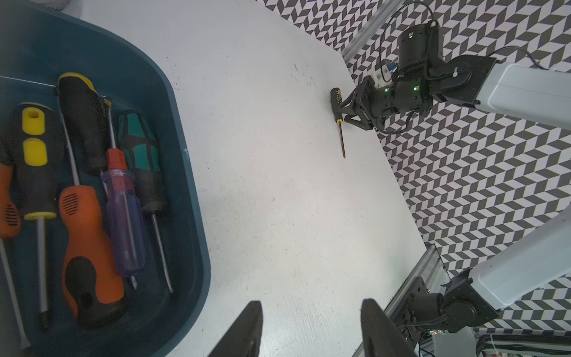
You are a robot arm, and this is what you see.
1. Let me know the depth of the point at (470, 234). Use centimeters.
61.9cm.
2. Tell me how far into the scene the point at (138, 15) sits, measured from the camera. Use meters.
0.271m.
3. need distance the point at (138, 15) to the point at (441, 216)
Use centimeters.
83.9cm.
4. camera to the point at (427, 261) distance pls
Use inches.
23.6in.
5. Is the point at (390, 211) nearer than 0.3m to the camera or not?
No.
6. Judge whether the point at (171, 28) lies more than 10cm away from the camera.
Yes.
